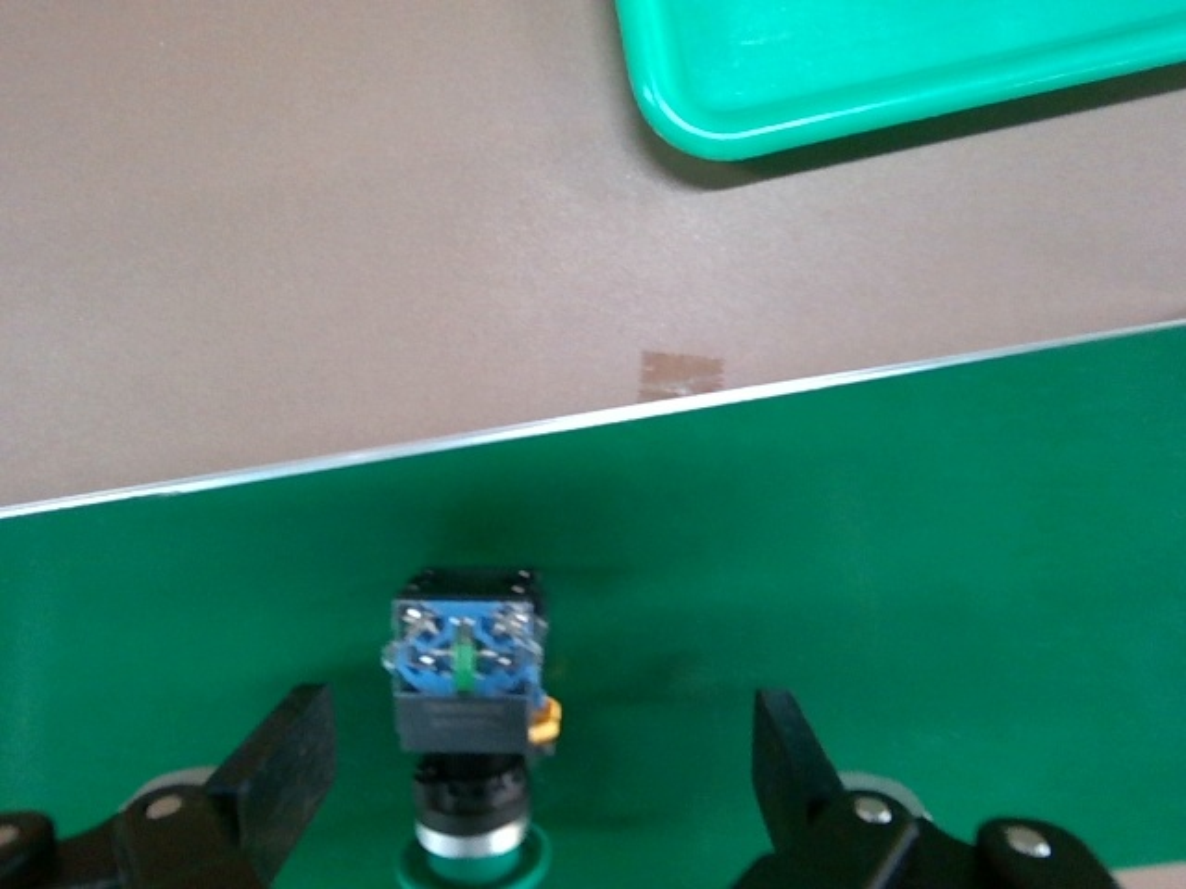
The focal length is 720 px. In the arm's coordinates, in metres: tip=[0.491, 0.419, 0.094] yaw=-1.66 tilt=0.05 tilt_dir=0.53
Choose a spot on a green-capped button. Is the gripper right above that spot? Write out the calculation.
Green-capped button: pixel (467, 695)
Going straight down, the gripper lands at: (551, 704)
Gap right in the picture ≈ -0.018 m
Gap up in the picture ≈ 0.005 m
Picture right, in the arm's axes = (cos(yaw), sin(yaw)) = (cos(-1.66), sin(-1.66)) = (-0.089, -0.996)
Picture up, in the arm's axes = (-sin(yaw), cos(yaw)) = (0.996, -0.089)
Move = gap right × picture right + gap up × picture up = -0.018 × (-0.089, -0.996) + 0.005 × (0.996, -0.089) = (0.007, 0.017) m
New position = tip + move = (0.491, 0.419) + (0.007, 0.017) = (0.498, 0.436) m
Distance to move = √(0.007² + 0.017²) = 0.018 m
Lined up (within 0.02 m)? 0.018 < 0.02, so yes
